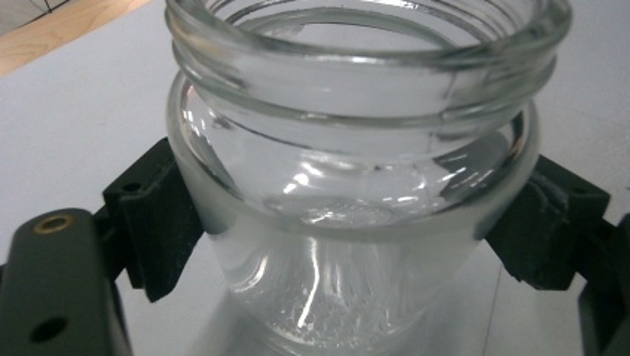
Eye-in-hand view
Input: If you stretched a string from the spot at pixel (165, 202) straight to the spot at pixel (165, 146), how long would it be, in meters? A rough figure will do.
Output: 0.02 m
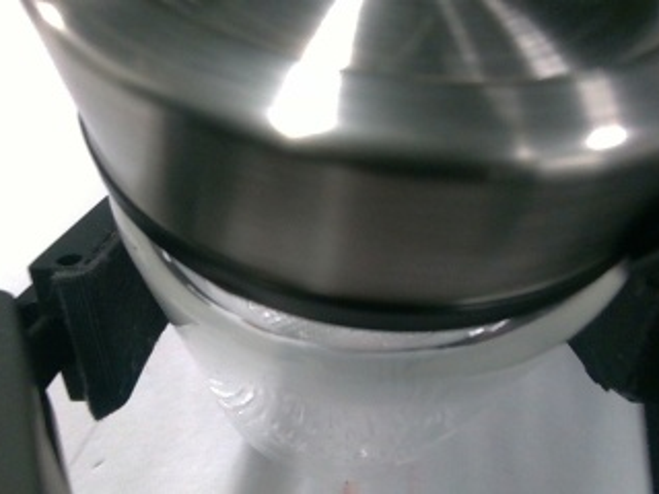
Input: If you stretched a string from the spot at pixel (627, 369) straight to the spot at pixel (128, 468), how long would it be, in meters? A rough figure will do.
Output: 0.15 m
